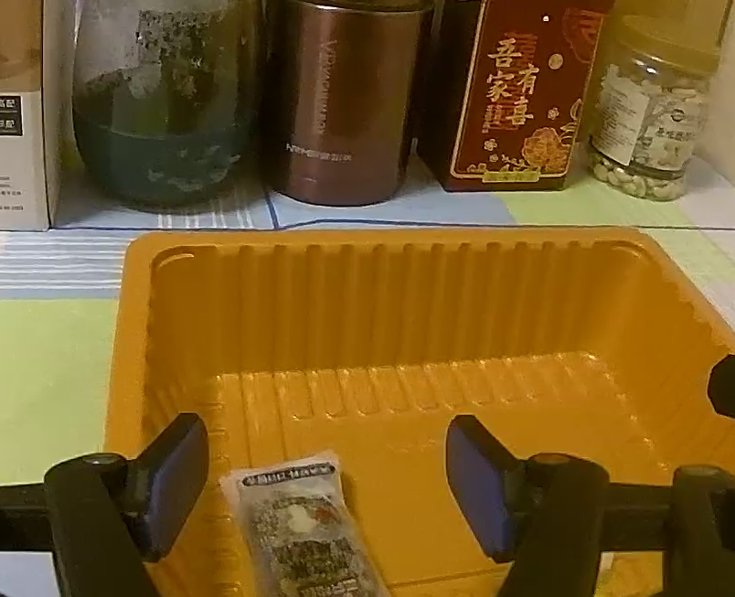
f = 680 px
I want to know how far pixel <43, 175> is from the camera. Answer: 367 mm
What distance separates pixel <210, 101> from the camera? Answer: 392 mm
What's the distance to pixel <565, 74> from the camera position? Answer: 467 mm
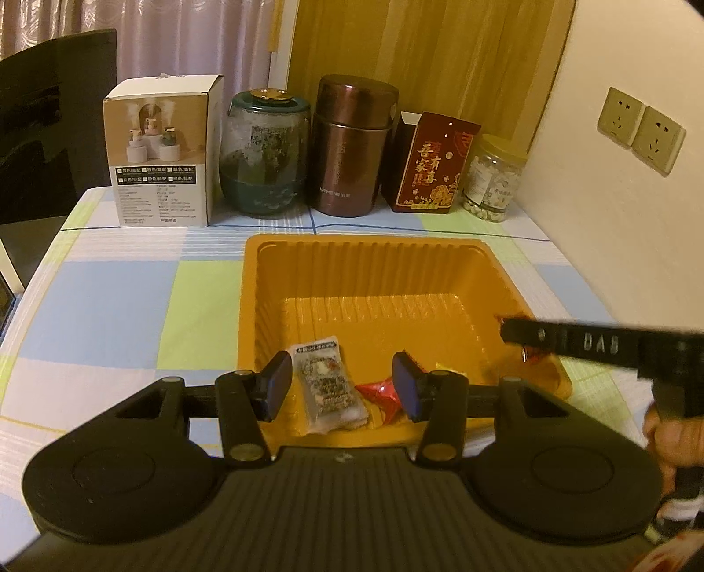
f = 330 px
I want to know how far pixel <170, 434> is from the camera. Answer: 60 mm
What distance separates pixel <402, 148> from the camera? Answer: 455 mm
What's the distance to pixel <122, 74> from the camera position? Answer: 880 mm
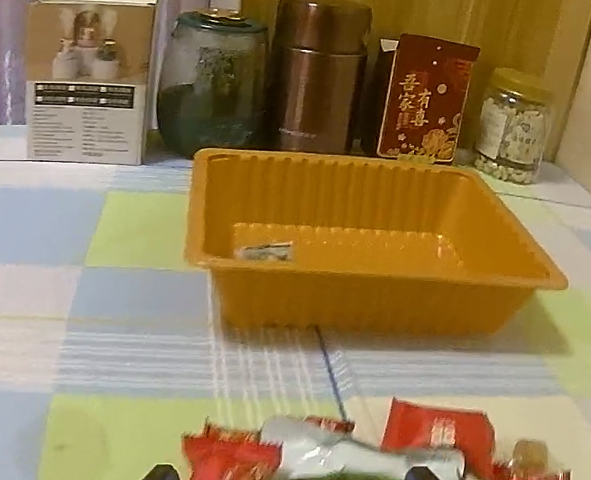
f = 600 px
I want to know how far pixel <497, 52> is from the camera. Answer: 789 mm
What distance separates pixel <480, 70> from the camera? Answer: 798 mm
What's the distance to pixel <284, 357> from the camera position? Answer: 397 mm
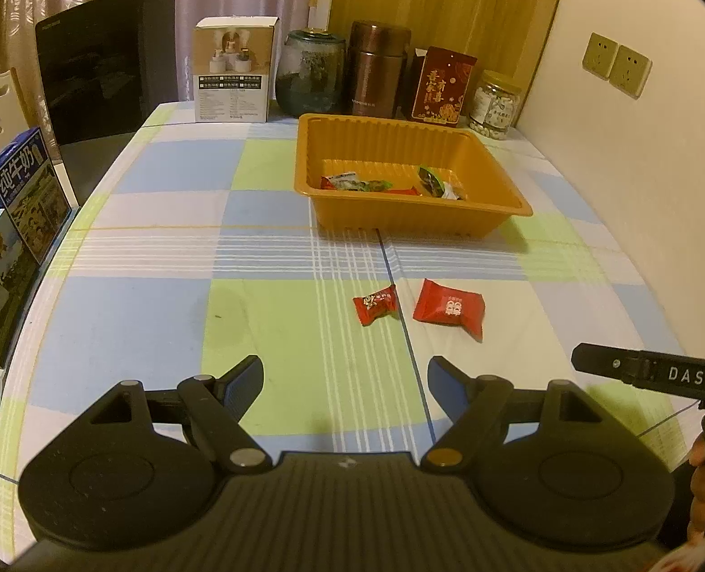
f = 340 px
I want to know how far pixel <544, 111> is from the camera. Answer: 621 mm
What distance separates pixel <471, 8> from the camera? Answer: 487 mm
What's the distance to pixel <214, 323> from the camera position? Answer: 271 mm
